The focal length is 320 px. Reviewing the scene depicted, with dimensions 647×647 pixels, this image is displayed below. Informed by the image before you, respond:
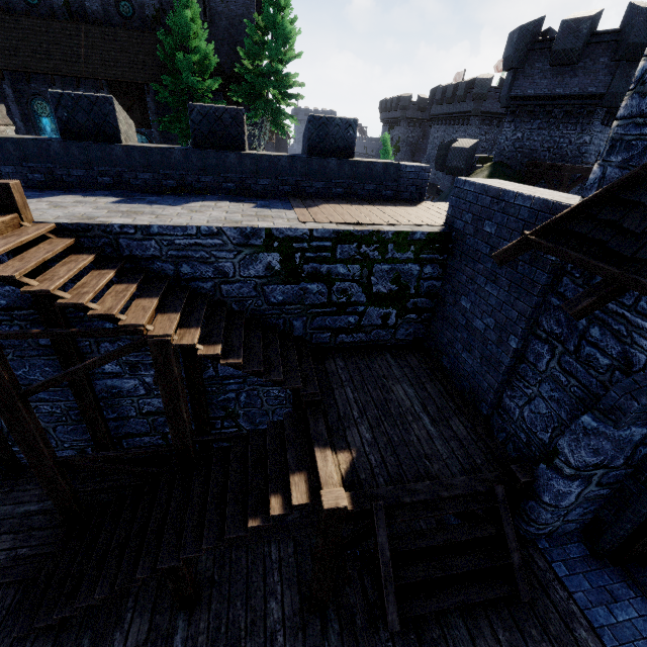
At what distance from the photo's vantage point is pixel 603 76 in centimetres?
1616

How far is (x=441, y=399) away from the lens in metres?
6.49

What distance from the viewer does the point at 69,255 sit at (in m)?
5.69

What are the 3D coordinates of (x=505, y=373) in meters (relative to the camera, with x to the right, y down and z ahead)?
(3.14, 0.86, 5.57)

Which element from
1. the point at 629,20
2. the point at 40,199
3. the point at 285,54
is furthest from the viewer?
the point at 285,54

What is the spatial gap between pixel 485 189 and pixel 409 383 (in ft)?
13.1

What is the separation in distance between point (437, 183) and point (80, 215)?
44.2 m

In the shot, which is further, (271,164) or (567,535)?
(271,164)

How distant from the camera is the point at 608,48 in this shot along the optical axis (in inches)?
621

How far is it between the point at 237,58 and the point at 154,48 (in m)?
6.09

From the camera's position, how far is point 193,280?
20.7 ft

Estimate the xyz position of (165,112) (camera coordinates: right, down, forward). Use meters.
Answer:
(-12.03, -16.02, 24.59)

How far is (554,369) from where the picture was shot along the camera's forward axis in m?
4.71

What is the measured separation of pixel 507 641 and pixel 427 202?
9.55 m

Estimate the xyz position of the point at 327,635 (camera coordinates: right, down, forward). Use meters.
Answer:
(0.06, 5.47, 5.67)

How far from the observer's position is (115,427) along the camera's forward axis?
7781mm

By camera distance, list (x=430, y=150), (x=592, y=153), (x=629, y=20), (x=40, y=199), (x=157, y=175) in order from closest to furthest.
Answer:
1. (x=40, y=199)
2. (x=157, y=175)
3. (x=629, y=20)
4. (x=592, y=153)
5. (x=430, y=150)

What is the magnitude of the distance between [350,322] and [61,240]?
5.53 meters

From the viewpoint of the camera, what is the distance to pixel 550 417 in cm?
480

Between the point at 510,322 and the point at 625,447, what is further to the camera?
the point at 510,322

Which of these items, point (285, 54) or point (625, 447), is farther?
point (285, 54)

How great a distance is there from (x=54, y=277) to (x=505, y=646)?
758cm

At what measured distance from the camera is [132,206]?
22.4 ft
